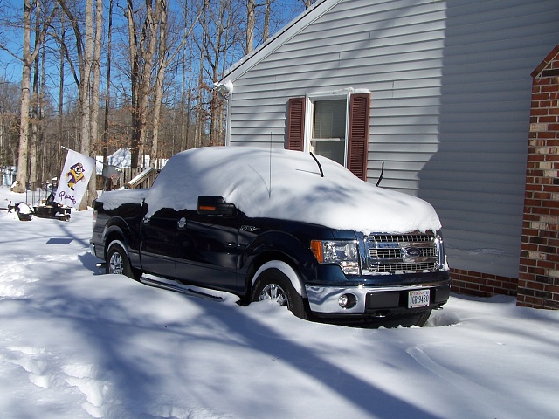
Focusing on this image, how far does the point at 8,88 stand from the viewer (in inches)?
2638

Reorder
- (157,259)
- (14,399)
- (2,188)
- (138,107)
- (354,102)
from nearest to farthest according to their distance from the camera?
(14,399)
(157,259)
(354,102)
(138,107)
(2,188)

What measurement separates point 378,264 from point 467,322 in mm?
1510

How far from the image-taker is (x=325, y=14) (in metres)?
9.70

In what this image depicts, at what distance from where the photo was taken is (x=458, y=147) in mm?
7852

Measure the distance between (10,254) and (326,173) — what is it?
6.19m

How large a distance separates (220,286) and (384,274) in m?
1.73

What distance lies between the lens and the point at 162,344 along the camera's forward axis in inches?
162

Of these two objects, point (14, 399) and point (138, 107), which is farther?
point (138, 107)

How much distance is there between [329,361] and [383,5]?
6.78 meters

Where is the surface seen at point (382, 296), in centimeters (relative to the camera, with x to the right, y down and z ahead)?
(86, 73, 469)

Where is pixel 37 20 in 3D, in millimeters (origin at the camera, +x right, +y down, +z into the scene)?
(-12028, -9418, 27750)

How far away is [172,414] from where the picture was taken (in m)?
3.05

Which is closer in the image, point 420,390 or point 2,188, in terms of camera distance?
point 420,390

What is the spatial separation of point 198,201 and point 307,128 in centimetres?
477

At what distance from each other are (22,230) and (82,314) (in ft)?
30.5

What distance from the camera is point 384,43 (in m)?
8.86

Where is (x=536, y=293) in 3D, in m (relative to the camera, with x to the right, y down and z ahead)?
(2.79, 0.91, 6.04)

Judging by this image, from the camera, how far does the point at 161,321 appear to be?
4.79m

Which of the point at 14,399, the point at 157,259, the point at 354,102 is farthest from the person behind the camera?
the point at 354,102

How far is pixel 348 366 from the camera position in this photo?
147 inches

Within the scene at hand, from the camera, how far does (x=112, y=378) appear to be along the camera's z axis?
3.49m
